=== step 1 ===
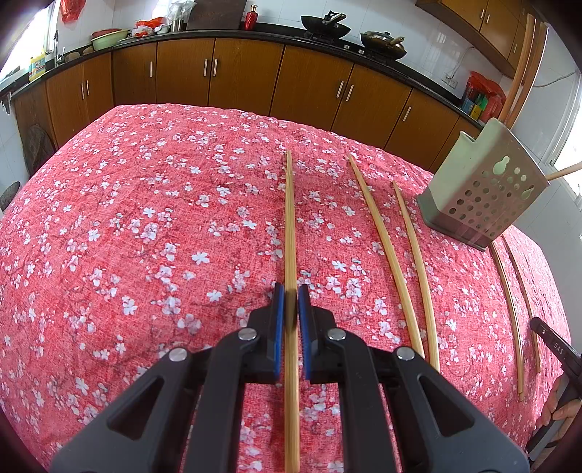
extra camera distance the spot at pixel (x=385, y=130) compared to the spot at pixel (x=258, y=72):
230 mm
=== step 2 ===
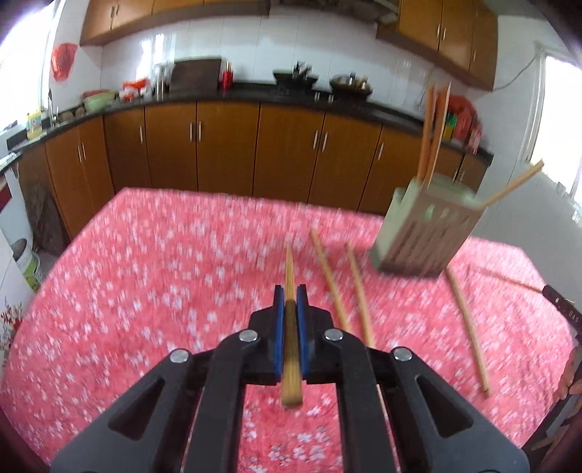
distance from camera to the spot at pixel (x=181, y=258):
273 mm
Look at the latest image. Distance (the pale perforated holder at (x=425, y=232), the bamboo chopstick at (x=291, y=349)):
255 mm
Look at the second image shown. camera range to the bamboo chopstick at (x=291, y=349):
85 mm
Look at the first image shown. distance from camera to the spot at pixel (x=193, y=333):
105 mm
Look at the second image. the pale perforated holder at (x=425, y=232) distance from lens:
258 mm
